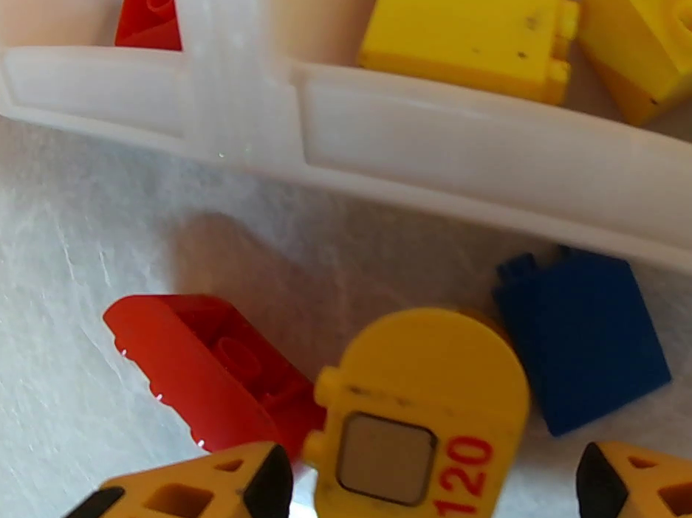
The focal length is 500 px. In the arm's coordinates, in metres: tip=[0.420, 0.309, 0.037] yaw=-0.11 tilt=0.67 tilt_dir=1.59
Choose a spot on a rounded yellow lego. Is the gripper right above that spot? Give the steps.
Rounded yellow lego: pixel (425, 399)
Spot straight below the gripper: (432, 454)
Gap right in the image ≈ -0.001 m
Gap up in the image ≈ 0.012 m
Image right, in the arm's axes = (cos(yaw), sin(yaw)) = (cos(-0.11), sin(-0.11)) = (0.994, -0.110)
Image up, in the arm's axes = (-sin(yaw), cos(yaw)) = (0.110, 0.994)
Move = gap right × image right + gap up × image up = -0.001 × (0.994, -0.110) + 0.012 × (0.110, 0.994) = (0.000, 0.012) m
New position = tip + move = (0.420, 0.309) + (0.000, 0.012) = (0.420, 0.321) m
Length of the move = √(0.000² + 0.012²) = 0.012 m
Lined up (within 0.02 m)? 0.012 < 0.02, so yes
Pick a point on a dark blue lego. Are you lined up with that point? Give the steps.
Dark blue lego: pixel (576, 318)
Spot straight below the gripper: (432, 454)
Gap right in the image ≈ 0.030 m
Gap up in the image ≈ 0.026 m
Image right, in the arm's axes = (cos(yaw), sin(yaw)) = (cos(-0.11), sin(-0.11)) = (0.994, -0.110)
Image up, in the arm's axes = (-sin(yaw), cos(yaw)) = (0.110, 0.994)
Move = gap right × image right + gap up × image up = 0.030 × (0.994, -0.110) + 0.026 × (0.110, 0.994) = (0.033, 0.023) m
New position = tip + move = (0.420, 0.309) + (0.033, 0.023) = (0.453, 0.332) m
Length of the move = √(0.033² + 0.023²) = 0.040 m
Lined up (within 0.02 m)? 0.040 ≥ 0.02, so no
